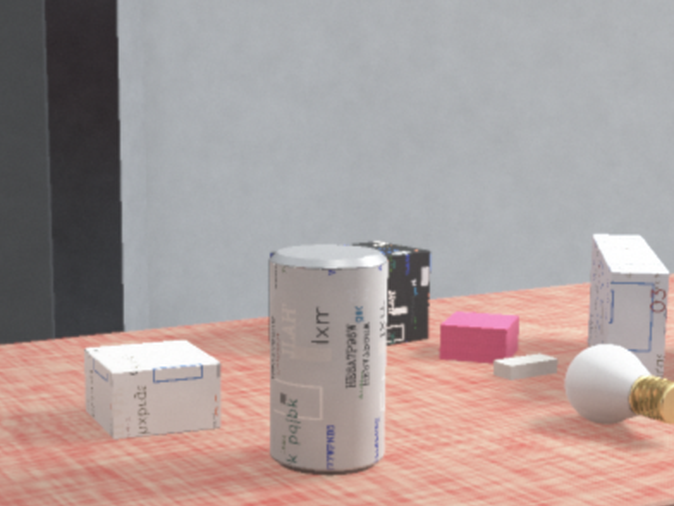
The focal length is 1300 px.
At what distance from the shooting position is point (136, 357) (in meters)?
0.817

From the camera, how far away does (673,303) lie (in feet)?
4.126

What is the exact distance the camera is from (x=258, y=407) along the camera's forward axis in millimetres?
865

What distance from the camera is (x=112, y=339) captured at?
106.7cm

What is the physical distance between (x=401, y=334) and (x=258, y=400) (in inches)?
8.37

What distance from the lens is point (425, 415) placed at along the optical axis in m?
0.851

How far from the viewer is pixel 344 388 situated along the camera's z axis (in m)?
0.713

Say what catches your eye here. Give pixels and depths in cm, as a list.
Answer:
- bulb [621, 388]: 80.8 cm
- block [478, 338]: 100.0 cm
- can [327, 358]: 71.0 cm
- box [152, 389]: 78.9 cm

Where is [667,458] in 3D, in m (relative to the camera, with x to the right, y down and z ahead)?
(0.192, 0.120, 0.768)

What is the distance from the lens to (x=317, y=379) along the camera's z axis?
71.2 centimetres

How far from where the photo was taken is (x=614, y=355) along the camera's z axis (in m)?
0.822

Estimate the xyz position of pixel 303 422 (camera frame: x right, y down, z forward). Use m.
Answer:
(-0.018, 0.094, 0.717)
